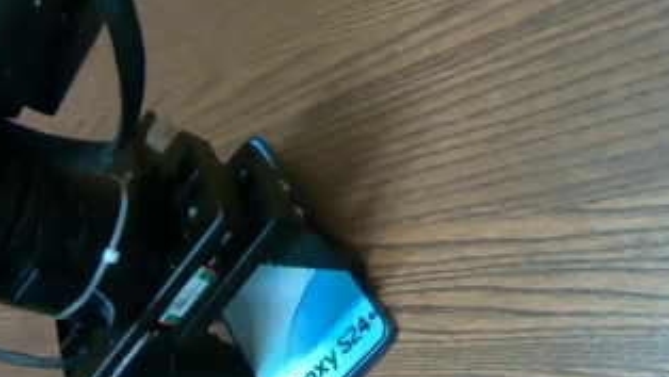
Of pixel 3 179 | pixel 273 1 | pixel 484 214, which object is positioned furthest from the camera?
pixel 273 1

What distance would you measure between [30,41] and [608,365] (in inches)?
9.20

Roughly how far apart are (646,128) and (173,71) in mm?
333

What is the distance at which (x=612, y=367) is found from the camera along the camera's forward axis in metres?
0.260

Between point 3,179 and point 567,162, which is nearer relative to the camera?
point 3,179

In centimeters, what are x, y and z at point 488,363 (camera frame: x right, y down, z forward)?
(6.8, 7.6, 29.4)

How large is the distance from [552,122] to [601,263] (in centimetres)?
7.0

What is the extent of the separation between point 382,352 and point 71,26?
19.1cm

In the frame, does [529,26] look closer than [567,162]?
No

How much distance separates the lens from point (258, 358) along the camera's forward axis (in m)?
0.359

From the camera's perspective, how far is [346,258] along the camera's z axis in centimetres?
34.3

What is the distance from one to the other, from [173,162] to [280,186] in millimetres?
45

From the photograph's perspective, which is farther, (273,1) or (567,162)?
(273,1)

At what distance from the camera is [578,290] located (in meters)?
0.277

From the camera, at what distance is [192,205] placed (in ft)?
0.928

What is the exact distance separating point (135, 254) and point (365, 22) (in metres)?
0.196

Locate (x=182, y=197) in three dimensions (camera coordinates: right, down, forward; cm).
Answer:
(-5.9, 0.3, 28.8)

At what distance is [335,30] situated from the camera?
0.413m

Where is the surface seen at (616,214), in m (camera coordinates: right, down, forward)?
(0.118, 0.011, 0.275)

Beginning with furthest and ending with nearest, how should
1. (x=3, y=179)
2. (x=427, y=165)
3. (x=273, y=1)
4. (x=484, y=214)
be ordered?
(x=273, y=1) > (x=427, y=165) > (x=484, y=214) > (x=3, y=179)

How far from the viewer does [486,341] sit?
0.298m

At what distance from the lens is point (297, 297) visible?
356 mm

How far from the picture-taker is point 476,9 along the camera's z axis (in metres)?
0.353
